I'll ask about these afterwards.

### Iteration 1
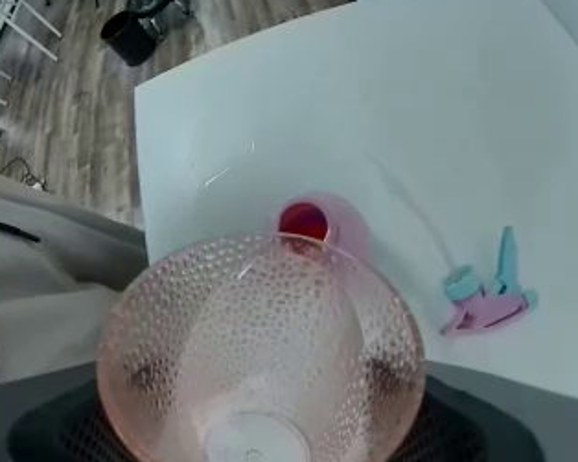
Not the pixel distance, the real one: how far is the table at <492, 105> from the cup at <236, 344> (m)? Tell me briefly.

About 0.339 m.

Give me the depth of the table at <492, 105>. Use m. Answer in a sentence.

It's 0.254 m away.

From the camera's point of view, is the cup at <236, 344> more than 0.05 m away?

Yes

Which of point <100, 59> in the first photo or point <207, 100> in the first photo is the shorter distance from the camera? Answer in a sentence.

Point <207, 100> in the first photo is the nearer one.

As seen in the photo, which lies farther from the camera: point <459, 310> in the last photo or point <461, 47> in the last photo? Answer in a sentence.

It would be point <461, 47> in the last photo.


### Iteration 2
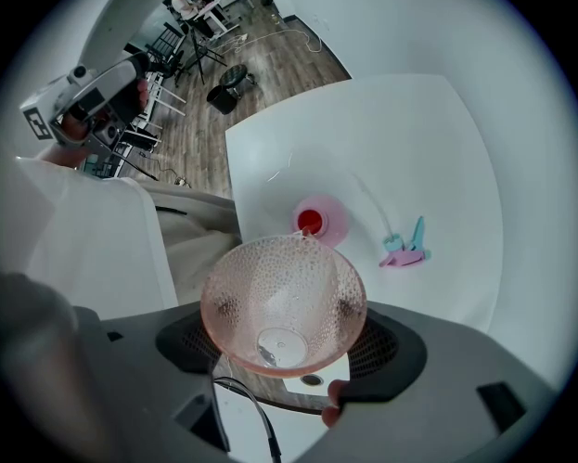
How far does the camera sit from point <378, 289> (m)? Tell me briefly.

Approximately 0.230 m.


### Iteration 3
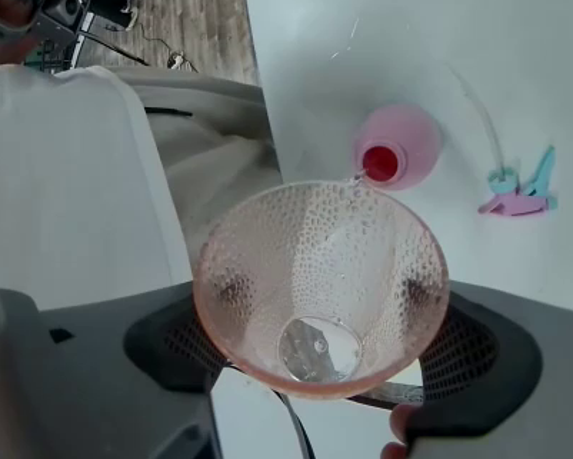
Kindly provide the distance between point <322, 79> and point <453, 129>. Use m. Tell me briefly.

Best guess: 0.176 m.

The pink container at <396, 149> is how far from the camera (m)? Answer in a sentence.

The depth is 0.102 m.

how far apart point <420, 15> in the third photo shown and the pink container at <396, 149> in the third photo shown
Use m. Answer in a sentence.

It's about 0.205 m.


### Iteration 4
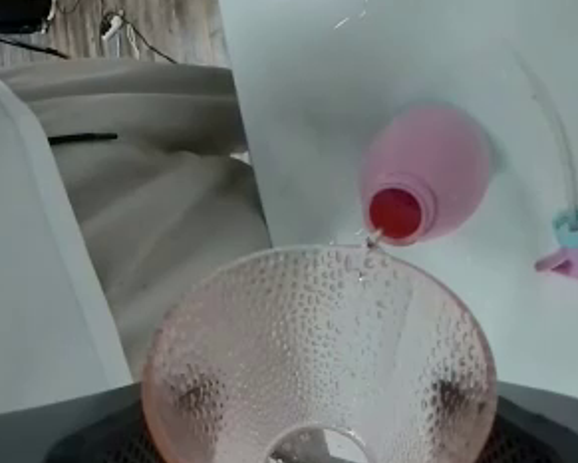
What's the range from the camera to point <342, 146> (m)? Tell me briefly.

About 0.265 m from the camera.


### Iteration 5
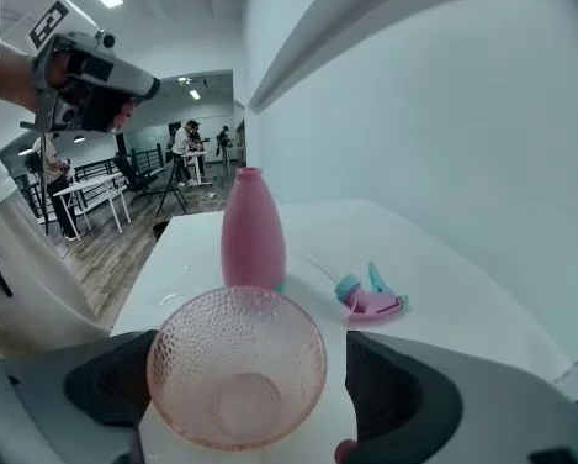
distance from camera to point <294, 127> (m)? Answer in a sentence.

The depth is 1.384 m.

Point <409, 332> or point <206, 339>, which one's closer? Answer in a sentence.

It looks like point <206, 339> is nearer.

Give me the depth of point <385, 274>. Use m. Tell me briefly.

Estimated at 0.277 m.

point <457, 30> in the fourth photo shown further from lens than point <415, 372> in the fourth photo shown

Yes

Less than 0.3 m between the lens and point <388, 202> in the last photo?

No

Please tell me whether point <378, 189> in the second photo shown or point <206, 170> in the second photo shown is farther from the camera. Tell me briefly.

Point <206, 170> in the second photo shown.

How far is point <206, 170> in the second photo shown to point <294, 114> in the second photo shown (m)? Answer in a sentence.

I'd say 1.548 m.

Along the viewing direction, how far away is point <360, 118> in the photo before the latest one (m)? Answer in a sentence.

I'd estimate 0.246 m.

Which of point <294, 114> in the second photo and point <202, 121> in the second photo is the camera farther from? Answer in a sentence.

My answer is point <202, 121> in the second photo.

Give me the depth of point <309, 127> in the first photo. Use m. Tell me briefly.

Depth: 0.285 m.

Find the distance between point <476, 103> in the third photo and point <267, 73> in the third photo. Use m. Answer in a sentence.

I'd say 0.285 m.

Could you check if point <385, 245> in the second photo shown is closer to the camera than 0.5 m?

Yes

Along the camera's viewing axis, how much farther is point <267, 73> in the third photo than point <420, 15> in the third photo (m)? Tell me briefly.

Looks like 0.139 m.

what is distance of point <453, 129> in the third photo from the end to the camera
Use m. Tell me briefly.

About 0.176 m.

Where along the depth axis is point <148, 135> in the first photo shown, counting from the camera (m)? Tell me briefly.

Maybe 0.325 m.

